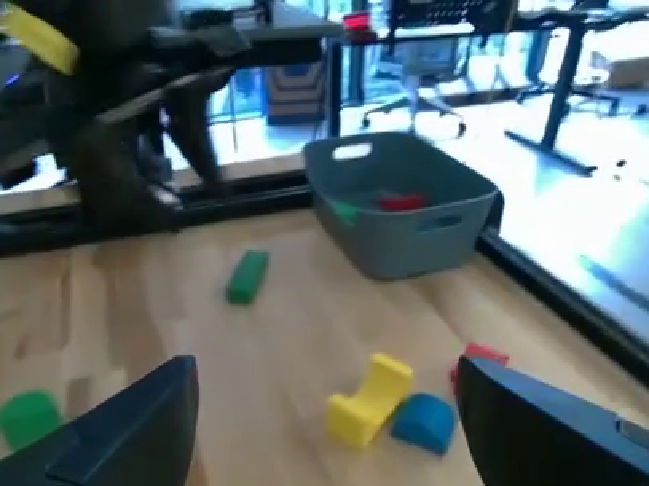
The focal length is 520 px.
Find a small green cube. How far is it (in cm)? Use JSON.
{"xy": [27, 415], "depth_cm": 33.2}
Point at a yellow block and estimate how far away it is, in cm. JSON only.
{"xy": [361, 411], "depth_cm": 32.8}
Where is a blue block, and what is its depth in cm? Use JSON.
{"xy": [424, 415], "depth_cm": 33.6}
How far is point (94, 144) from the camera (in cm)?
29.0
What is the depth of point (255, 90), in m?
3.303
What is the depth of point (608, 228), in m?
2.281
